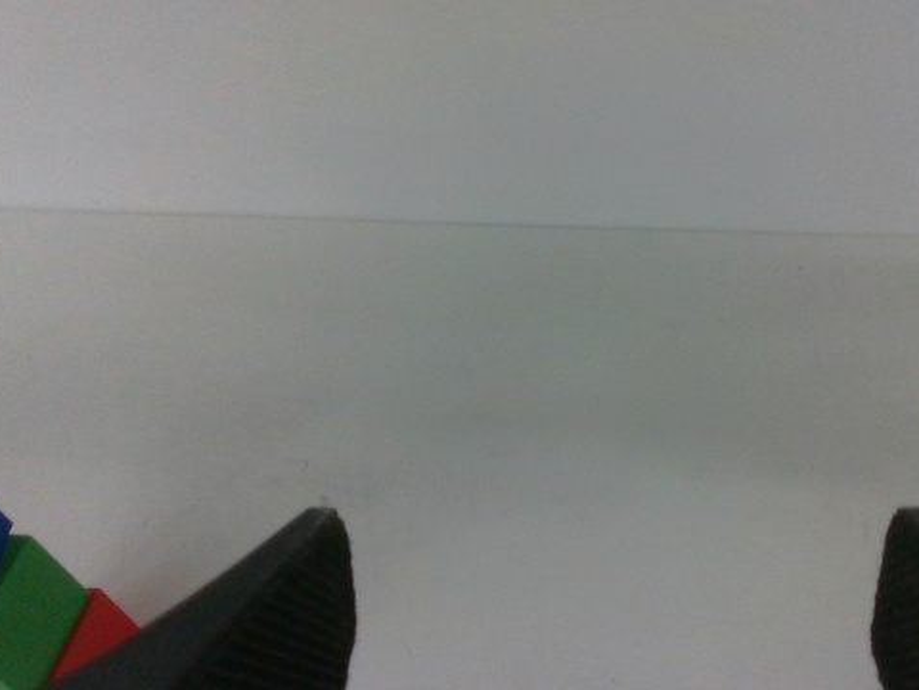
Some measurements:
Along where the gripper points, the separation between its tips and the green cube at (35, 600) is 19.3cm.
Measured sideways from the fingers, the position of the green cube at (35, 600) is 22.4cm left.
